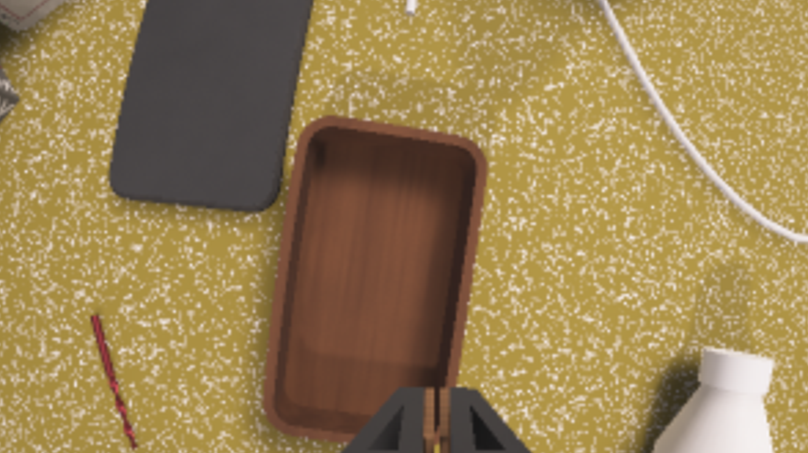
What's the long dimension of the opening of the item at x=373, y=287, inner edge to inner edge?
Around 3.8 in.

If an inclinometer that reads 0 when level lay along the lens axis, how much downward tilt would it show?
Around 85°.

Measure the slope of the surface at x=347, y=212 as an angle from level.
Around 0°.

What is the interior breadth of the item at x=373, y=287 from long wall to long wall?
Around 2.2 in.

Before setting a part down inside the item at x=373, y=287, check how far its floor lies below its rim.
Around 0.9 in.

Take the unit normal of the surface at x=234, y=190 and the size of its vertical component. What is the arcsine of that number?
Around 88°.

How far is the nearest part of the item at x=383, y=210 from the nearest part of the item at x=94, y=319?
Around 2.5 in.

